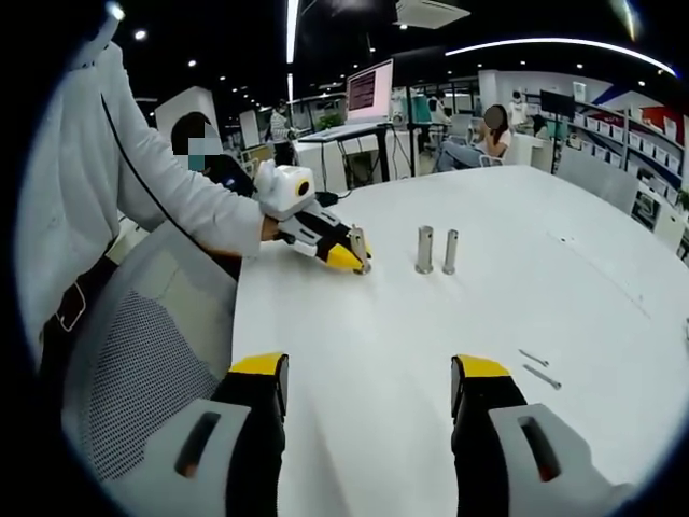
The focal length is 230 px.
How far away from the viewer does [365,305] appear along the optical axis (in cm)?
27.3

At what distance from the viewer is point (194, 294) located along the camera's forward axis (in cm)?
25.9

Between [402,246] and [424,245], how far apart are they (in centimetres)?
8.6

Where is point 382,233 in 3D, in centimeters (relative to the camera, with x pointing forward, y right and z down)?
(41.3, 4.3, -4.8)

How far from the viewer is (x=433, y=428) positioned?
143 millimetres

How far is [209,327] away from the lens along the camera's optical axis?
25.5cm

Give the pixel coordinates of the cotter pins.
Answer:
[547,378]

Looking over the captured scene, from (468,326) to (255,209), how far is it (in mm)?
332

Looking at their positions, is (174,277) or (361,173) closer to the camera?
(174,277)

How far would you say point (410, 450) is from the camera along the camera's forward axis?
129mm

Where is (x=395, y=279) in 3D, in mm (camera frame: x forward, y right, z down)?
(304, 50, 27)

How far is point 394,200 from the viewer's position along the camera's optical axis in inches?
21.08

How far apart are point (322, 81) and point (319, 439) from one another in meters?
6.095

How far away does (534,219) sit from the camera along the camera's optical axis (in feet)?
1.291

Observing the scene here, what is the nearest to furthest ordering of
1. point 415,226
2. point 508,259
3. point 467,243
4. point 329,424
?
point 329,424 < point 508,259 < point 467,243 < point 415,226

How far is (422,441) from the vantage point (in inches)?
5.31

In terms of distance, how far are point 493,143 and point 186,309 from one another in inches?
96.73
